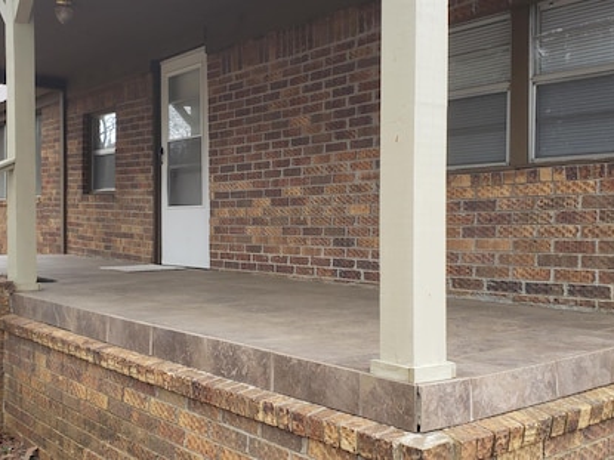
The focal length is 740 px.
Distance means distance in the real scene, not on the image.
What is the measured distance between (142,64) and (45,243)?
3251 millimetres

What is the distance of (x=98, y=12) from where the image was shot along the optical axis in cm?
641

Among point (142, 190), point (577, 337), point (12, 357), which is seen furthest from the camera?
point (142, 190)

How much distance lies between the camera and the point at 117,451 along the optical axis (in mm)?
3673

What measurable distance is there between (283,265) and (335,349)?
313 centimetres

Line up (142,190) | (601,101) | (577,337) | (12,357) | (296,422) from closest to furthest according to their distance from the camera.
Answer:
(296,422)
(577,337)
(601,101)
(12,357)
(142,190)

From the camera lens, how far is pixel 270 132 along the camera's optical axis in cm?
612

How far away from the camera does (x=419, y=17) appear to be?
89.6 inches

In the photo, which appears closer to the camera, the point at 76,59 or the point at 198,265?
the point at 198,265

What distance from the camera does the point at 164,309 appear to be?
4.05m

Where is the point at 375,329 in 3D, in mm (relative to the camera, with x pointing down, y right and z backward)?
(449, 309, -3363)

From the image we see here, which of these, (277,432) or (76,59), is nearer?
(277,432)

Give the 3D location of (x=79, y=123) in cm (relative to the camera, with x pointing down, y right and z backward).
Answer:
(-131, -280, -915)

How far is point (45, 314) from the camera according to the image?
4503mm

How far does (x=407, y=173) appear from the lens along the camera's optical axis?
2.30m

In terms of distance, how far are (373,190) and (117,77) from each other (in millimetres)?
4334

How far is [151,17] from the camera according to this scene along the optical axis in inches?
258

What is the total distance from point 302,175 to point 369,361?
3276 millimetres

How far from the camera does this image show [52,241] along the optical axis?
966 centimetres

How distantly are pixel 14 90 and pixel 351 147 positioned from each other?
235cm

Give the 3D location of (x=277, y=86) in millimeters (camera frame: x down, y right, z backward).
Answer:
(-1161, -239, -6010)

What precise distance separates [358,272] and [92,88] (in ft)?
16.4

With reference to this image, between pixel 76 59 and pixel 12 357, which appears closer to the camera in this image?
pixel 12 357
